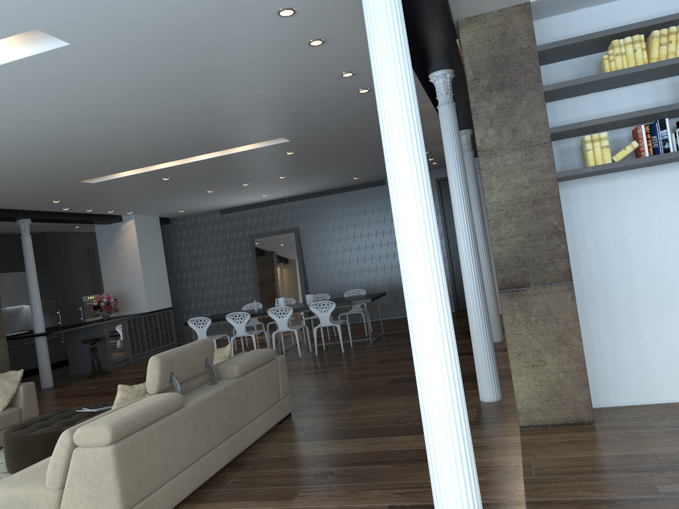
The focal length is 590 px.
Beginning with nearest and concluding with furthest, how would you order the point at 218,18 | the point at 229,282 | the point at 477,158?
the point at 218,18
the point at 477,158
the point at 229,282

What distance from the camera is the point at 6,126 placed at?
5161 mm

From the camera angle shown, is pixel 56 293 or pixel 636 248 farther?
pixel 56 293

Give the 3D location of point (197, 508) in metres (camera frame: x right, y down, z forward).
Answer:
(-0.88, 1.58, 3.65)

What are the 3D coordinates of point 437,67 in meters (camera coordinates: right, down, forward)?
(0.83, -1.59, 5.00)

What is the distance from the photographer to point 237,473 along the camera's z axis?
419 cm

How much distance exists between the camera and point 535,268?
164 inches

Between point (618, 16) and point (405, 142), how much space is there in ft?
10.1

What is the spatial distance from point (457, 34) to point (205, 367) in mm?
3241

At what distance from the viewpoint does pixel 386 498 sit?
3.38 m

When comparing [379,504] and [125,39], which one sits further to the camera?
[125,39]

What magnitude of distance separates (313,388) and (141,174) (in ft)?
12.8

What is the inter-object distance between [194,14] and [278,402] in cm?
331

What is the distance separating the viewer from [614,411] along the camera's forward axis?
14.2 feet

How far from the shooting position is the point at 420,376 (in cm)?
228

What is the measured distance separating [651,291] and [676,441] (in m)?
1.17

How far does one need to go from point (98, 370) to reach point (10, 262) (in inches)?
148

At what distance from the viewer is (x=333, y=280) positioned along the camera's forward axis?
13.0 metres

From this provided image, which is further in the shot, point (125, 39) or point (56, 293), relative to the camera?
point (56, 293)

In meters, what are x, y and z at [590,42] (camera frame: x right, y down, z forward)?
(1.76, -1.48, 4.12)

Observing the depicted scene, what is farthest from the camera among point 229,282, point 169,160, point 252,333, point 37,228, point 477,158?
point 229,282

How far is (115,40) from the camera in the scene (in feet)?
12.3

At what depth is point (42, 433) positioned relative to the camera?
483 cm
